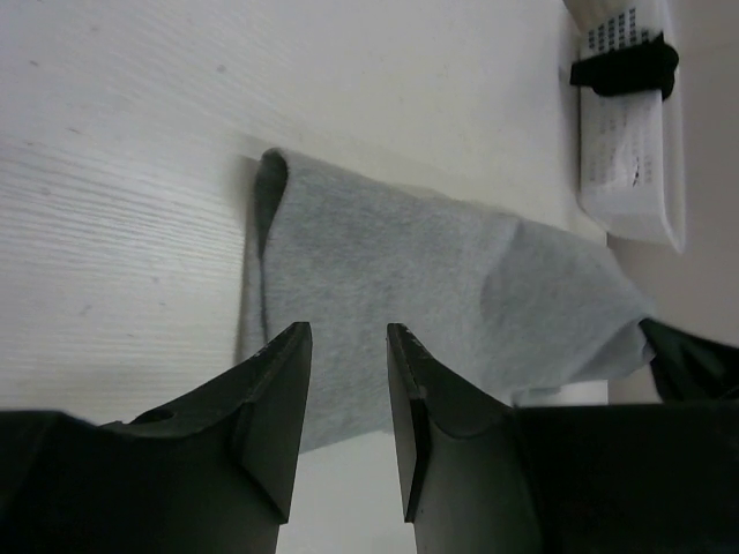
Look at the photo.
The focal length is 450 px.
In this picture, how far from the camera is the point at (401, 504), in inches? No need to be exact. About 12 inches from the camera.
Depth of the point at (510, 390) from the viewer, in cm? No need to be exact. Around 41 centimeters.
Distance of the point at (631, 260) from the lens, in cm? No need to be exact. Somewhere near 76 centimeters.
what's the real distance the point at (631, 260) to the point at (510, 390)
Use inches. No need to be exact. Roughly 20 inches in a straight line.
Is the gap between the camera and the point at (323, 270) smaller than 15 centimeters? no
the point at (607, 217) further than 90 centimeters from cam no
